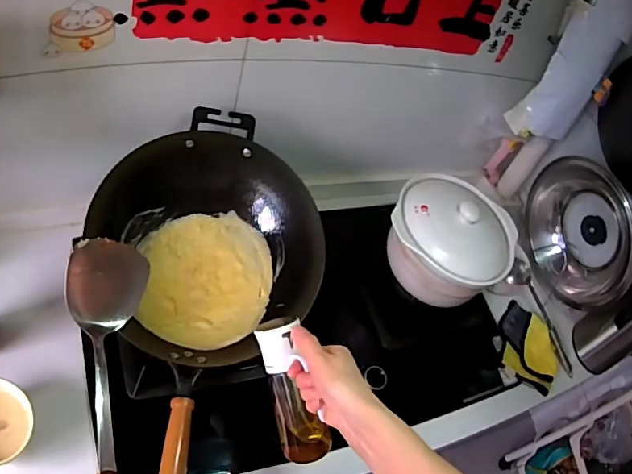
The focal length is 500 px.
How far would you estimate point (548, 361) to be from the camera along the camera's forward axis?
92.1 cm

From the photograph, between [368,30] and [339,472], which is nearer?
[339,472]

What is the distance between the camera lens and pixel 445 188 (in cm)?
83.6

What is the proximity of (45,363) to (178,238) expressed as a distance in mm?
283

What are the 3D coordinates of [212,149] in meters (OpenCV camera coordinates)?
(-0.149, -0.129, 0.712)

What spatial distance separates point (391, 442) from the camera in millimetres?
436

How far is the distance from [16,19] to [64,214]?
1.160ft

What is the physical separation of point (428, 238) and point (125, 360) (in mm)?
503

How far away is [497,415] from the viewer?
883 millimetres

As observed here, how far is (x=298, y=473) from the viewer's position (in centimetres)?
68.5

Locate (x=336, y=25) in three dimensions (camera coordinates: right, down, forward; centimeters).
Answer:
(4.6, -31.8, 71.3)

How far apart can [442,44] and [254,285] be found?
535mm

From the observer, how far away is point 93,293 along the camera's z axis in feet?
1.467

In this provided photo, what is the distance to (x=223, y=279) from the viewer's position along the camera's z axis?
766 mm

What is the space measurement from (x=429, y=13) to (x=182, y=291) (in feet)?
1.975

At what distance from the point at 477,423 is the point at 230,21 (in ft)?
2.672

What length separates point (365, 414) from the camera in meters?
0.453

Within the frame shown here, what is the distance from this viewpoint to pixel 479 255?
0.793m

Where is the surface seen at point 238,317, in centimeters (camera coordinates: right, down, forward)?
(-11.2, 11.7, 71.2)
